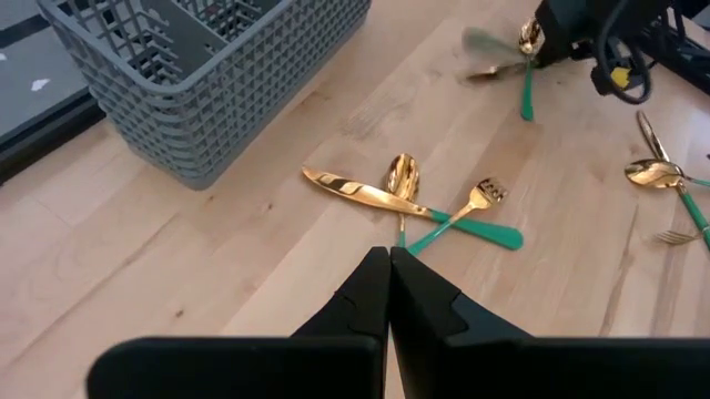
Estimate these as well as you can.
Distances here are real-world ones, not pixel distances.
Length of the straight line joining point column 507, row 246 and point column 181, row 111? 0.31 m.
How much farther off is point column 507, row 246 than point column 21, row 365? 0.12 m.
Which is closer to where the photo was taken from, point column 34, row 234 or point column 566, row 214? Point column 34, row 234.
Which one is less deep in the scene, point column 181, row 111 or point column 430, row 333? Point column 430, row 333.
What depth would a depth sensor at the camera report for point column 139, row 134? 0.28 m.
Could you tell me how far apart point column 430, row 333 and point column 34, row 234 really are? 0.33 m.
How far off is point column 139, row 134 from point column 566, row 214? 0.42 m.
